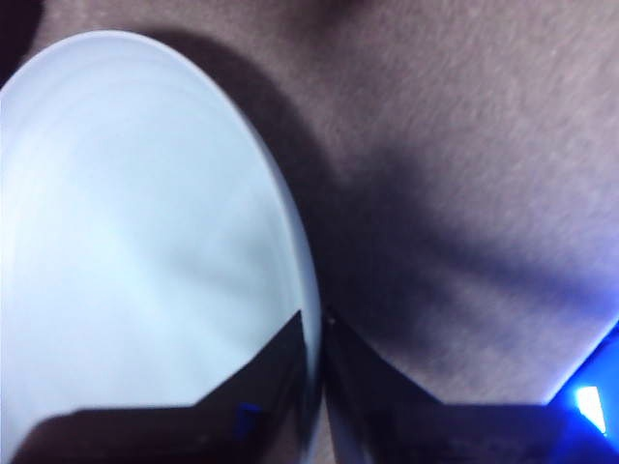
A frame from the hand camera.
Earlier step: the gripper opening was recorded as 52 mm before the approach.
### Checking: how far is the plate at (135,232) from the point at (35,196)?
58 millimetres

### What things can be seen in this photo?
A pale, round-edged object like a plate, a speckled surface, dark gripper parts along the bottom and a bright blue light.

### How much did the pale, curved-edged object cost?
The photo doesn't show its price, so I can't tell.

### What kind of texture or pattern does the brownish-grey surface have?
Fine, grainy speckles

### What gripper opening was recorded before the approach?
52 mm

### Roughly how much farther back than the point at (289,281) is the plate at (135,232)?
38 millimetres

